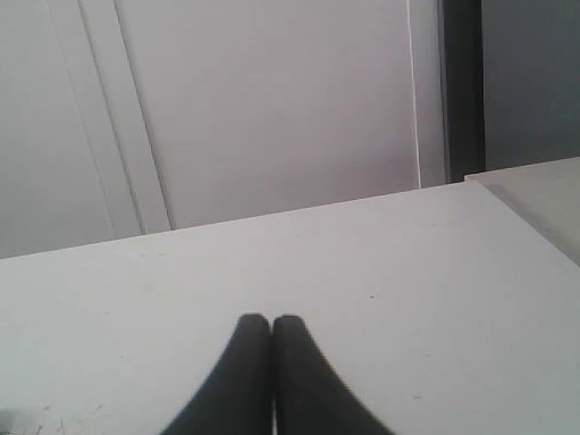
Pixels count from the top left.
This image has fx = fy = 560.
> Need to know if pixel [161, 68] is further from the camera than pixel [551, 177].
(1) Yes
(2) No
(1) Yes
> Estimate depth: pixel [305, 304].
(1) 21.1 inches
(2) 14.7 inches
(1) 21.1 inches
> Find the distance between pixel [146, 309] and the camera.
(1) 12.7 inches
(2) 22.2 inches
(2) 22.2 inches
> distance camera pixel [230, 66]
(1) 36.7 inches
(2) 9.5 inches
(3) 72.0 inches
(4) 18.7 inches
(1) 36.7 inches
